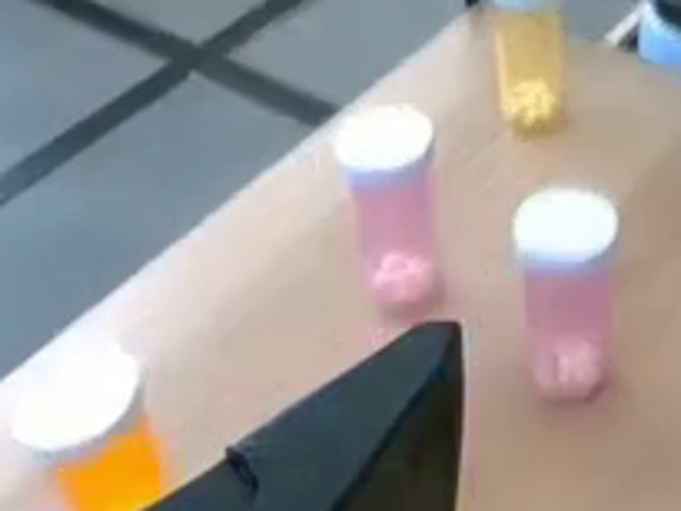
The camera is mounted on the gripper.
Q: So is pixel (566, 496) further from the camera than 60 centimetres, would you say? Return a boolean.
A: False
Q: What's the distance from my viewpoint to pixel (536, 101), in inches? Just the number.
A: 15.4
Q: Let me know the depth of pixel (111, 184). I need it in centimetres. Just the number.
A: 200.1
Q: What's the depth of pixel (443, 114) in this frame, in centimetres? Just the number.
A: 40.8
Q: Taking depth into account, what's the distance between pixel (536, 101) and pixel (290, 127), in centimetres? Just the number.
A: 167.4
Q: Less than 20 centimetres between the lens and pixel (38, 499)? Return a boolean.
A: False
